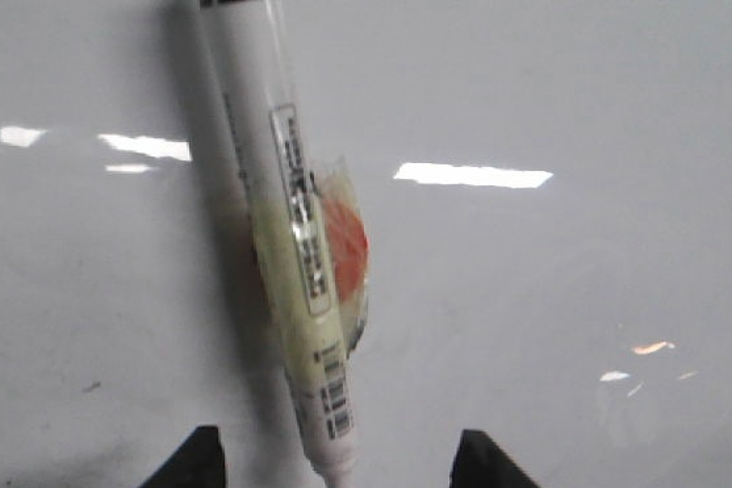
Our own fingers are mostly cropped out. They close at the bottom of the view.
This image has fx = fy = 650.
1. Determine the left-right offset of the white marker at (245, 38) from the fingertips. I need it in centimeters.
left 1.8 centimeters
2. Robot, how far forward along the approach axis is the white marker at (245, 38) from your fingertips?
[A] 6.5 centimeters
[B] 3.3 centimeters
B
